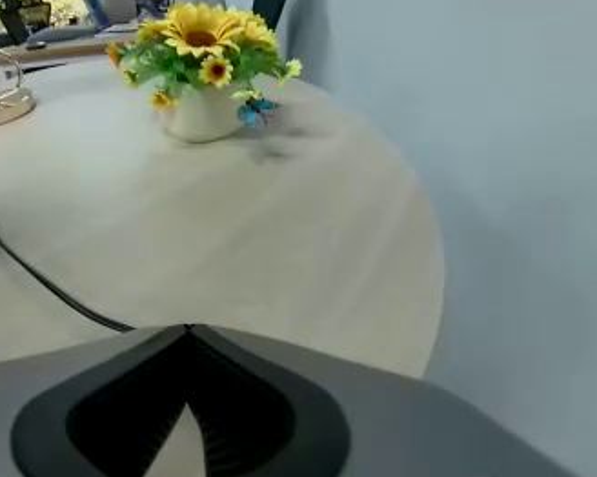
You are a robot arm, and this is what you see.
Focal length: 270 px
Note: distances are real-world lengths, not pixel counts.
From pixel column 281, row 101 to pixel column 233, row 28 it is 17.8cm.
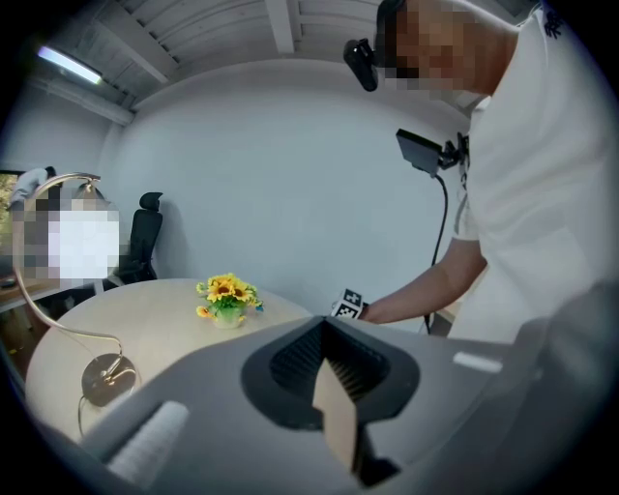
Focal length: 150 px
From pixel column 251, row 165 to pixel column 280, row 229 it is 50.4cm.
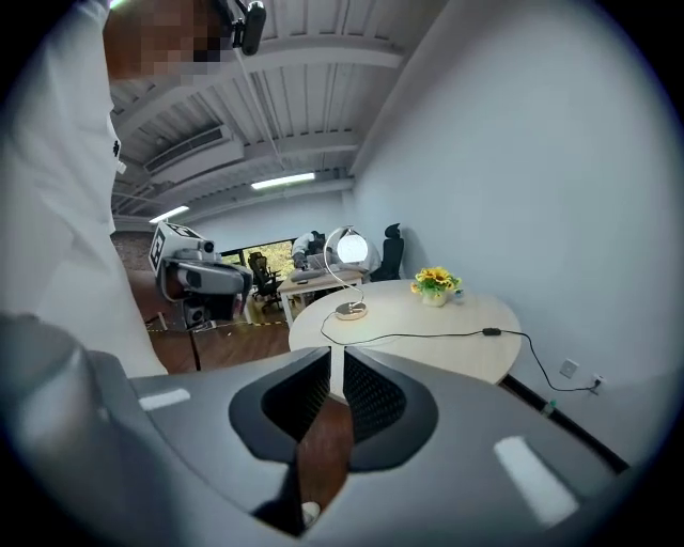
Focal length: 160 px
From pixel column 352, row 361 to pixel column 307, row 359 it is 2.8cm.
